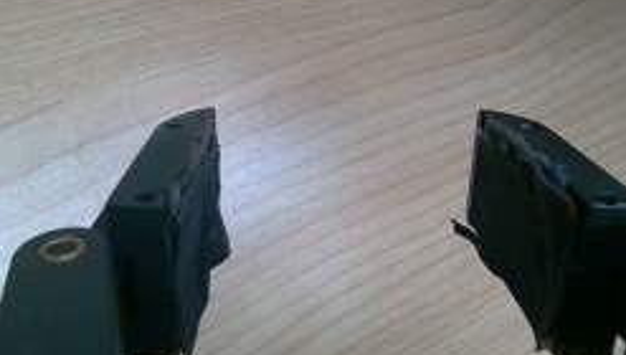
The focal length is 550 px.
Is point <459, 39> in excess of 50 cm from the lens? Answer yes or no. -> No.
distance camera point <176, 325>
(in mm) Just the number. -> 78
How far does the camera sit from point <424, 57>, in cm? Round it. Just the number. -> 19
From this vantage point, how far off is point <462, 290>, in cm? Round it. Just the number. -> 16
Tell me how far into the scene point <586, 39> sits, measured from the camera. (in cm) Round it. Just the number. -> 22
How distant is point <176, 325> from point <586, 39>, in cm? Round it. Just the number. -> 20
